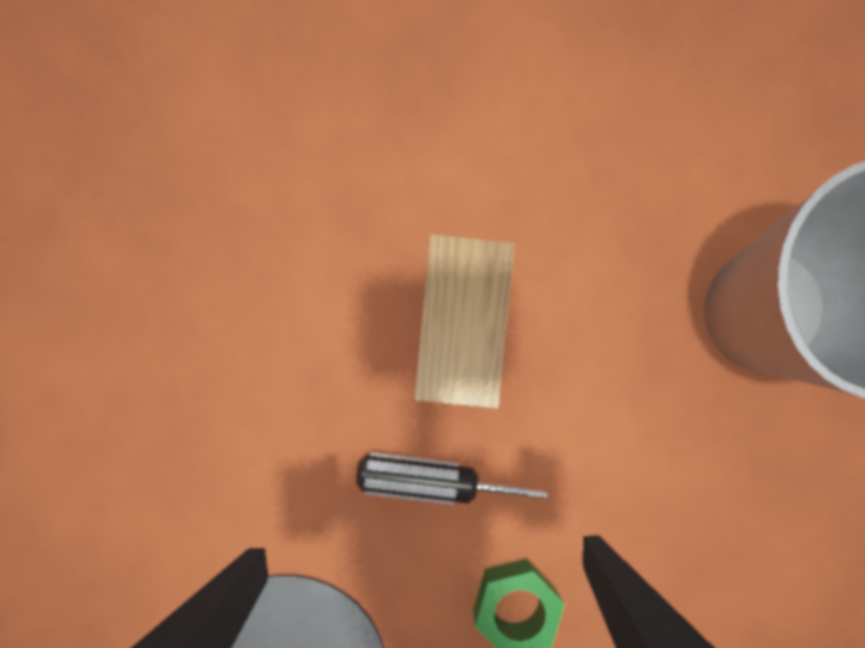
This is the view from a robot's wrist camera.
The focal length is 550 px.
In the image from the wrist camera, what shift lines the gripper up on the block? 1.3 cm right and 5.6 cm up.
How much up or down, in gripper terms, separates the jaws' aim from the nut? 9.8 cm down.
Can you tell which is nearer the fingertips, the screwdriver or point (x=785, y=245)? The screwdriver.
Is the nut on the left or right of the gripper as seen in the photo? Right.
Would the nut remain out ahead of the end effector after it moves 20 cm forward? Nope.
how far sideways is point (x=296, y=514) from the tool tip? 7.1 cm left.
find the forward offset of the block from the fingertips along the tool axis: About 9.3 cm.
